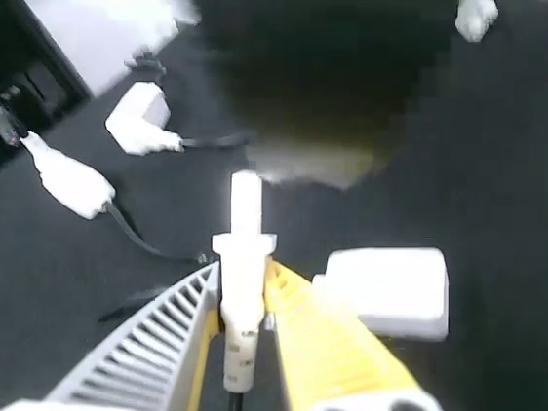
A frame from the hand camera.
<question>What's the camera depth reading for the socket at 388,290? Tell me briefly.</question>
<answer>Depth: 18.8 cm.</answer>
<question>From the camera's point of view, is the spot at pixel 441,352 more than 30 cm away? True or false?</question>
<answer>false</answer>
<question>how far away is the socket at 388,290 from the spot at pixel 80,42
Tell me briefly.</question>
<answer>About 139.9 cm apart.</answer>
